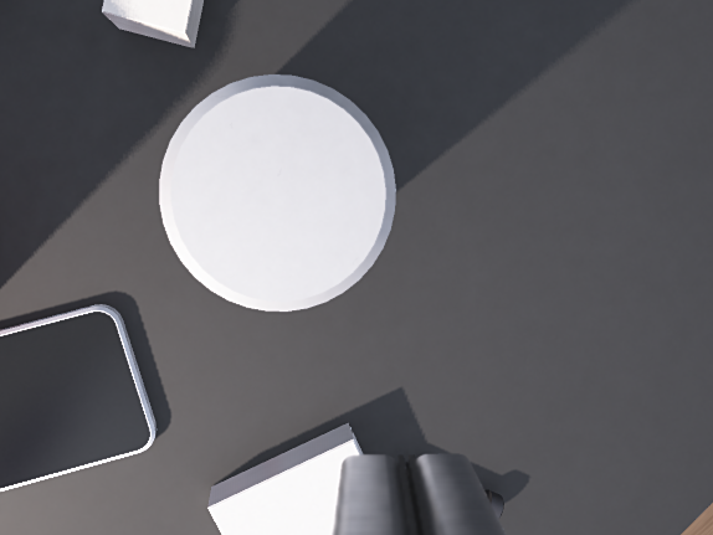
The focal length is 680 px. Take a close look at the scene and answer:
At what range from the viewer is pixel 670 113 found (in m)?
0.338

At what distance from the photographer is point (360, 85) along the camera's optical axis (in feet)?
1.040

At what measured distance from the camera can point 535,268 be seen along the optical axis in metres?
0.340

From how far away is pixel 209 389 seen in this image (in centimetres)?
32.7

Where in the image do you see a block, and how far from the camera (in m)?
(157,9), 0.270 m

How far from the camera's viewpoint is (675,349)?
0.356 meters

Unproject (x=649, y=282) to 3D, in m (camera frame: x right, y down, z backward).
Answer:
(0.149, 0.008, -0.349)

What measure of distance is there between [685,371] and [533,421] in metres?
0.085

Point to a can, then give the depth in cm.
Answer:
(277, 193), 21.0 cm

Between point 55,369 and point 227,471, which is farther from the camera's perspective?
point 227,471

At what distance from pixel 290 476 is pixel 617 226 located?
201 mm

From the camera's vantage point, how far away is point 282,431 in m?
0.335

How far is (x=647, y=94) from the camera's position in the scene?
1.100ft

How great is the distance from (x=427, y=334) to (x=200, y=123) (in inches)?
6.85

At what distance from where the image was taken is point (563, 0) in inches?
12.74

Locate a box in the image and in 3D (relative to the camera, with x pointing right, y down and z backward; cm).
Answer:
(285, 508), at (-3.3, 11.3, -31.7)

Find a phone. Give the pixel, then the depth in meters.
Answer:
(45, 401), 0.310 meters

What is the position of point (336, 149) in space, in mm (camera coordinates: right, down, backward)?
(-6, -36, -211)

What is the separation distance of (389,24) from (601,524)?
0.918 feet
